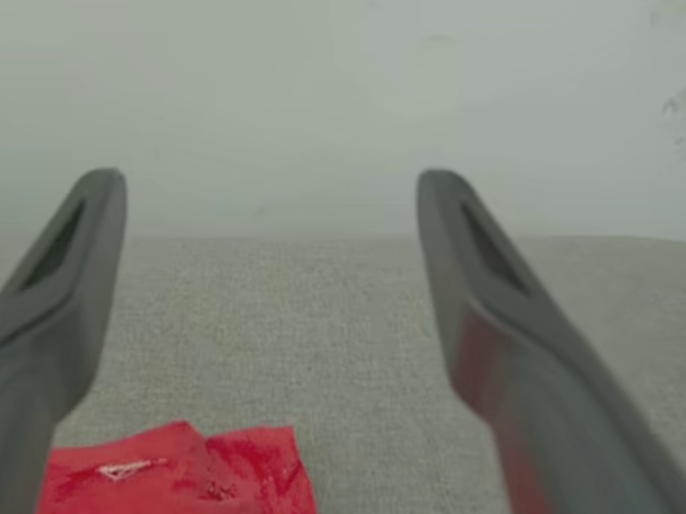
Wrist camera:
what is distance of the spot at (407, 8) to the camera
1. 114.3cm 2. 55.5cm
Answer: 2
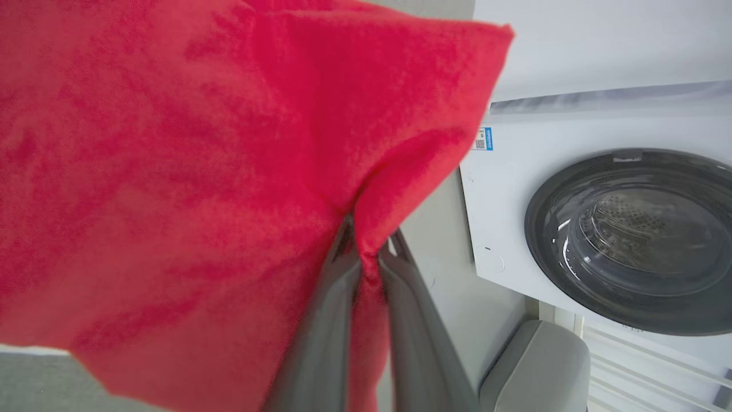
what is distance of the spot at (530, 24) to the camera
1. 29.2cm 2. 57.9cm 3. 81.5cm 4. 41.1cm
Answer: 2
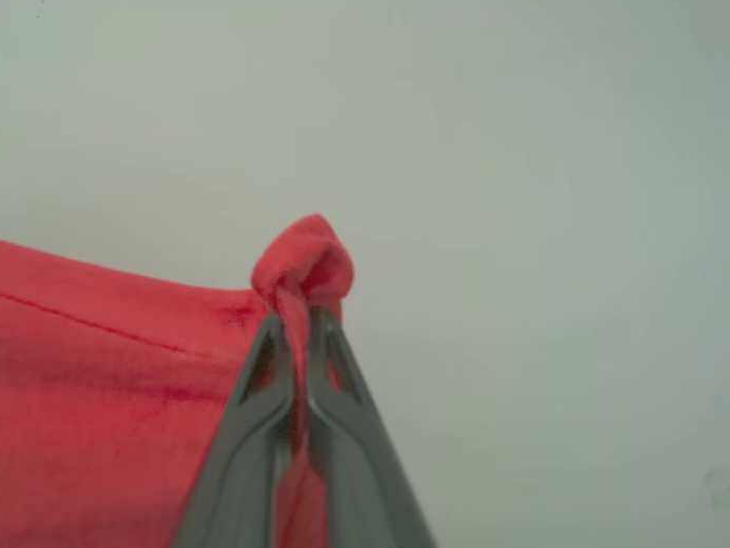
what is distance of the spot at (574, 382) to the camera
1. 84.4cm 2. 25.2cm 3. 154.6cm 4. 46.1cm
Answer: 4
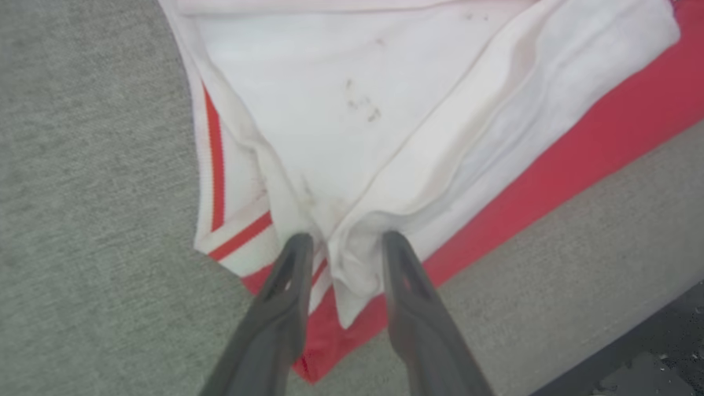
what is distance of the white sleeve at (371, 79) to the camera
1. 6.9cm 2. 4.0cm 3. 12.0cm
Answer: 3
